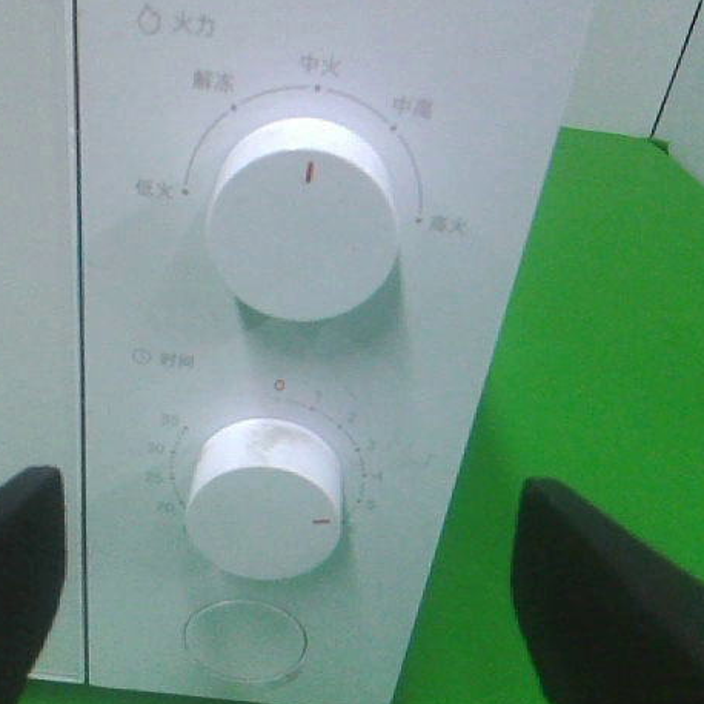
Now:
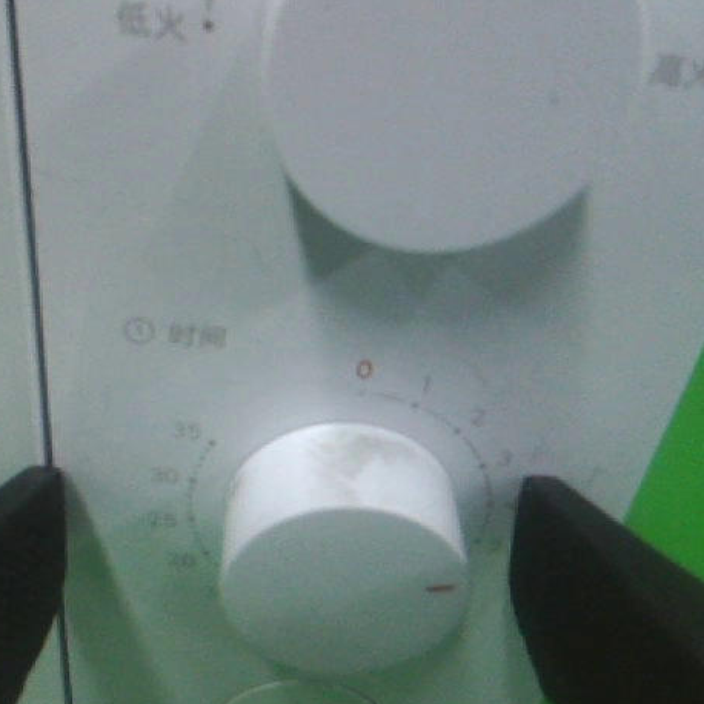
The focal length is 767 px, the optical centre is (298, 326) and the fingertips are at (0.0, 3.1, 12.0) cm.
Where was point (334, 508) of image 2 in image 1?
[253, 467]
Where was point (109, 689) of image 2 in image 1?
[114, 601]
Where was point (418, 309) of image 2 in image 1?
[310, 349]
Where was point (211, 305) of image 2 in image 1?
[185, 342]
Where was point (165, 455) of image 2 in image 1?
[156, 435]
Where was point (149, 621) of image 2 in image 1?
[142, 550]
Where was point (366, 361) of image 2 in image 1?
[280, 380]
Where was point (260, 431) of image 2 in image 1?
[216, 421]
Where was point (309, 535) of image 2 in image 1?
[238, 484]
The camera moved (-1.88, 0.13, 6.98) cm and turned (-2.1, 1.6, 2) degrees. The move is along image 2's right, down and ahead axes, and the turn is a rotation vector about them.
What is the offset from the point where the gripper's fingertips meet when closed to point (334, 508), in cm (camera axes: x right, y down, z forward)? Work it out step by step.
In image 1: (253, 467)
Lens distortion: small
With the camera's turn undone = (253, 467) rotated by (2.1, -1.6, -2) degrees = (236, 440)
Parallax in x = 236 - 334 = -98 px
Pixels from centre = 236 - 298 = -62 px
Depth = (focal length · move right - pixels from centre · move ahead) / parallax = (767 · (-1.88) - (-62) · 6.98) / (-98) = (-1441.96 - (-432.76)) / (-98) = -1009.2 / (-98) = 10.3 cm
Right of the camera = (x - centre x) · depth / focal length = (334 - 298) · 10.3 / 767 = 0.5 cm
Down from the camera = (y - centre y) · depth / focal length = (508 - 326) · 10.3 / 767 = 2.4 cm
Offset = (right, down, depth) - fingertips = (0.5, 2.4, 10.3) - (0.0, 3.1, 12.0) = (0.5, -0.7, -1.7) cm
Would closing now pinch that exact spot? maybe
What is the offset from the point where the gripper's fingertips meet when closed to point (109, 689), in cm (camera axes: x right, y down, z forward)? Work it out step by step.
In image 1: (114, 601)
Lens distortion: small
With the camera's turn undone = (114, 601) rotated by (2.1, -1.6, -2) degrees = (103, 578)
Parallax in y = 578 - 689 = -111 px
Pixels from centre = 578 - 326 = 252 px
Depth = (focal length · move down - pixels from centre · move ahead) / parallax = (767 · 0.13 - 252 · 6.98) / (-111) = (99.71 - 1758.96) / (-111) = -1659.25 / (-111) = 14.9 cm
Right of the camera = (x - centre x) · depth / focal length = (109 - 298) · 14.9 / 767 = -3.7 cm
Down from the camera = (y - centre y) · depth / focal length = (689 - 326) · 14.9 / 767 = 7.1 cm
Offset = (right, down, depth) - fingertips = (-3.7, 7.1, 14.9) - (0.0, 3.1, 12.0) = (-3.7, 4.0, 2.9) cm
Would closing now pinch that exact spot? no
